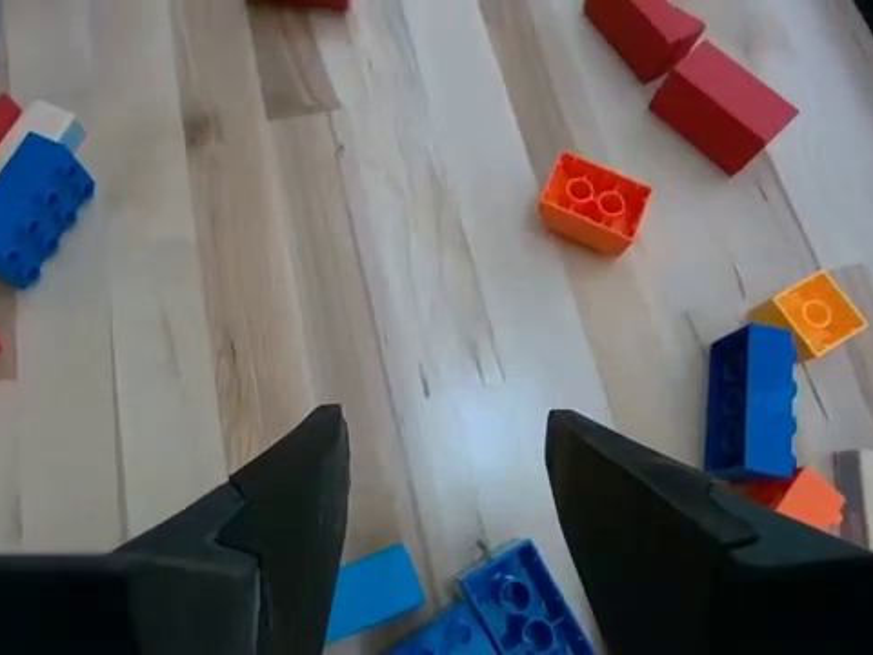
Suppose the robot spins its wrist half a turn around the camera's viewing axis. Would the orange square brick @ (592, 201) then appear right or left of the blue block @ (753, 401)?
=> right
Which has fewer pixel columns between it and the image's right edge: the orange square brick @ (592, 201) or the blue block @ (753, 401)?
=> the blue block
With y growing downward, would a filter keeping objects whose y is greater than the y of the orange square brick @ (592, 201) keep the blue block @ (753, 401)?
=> yes
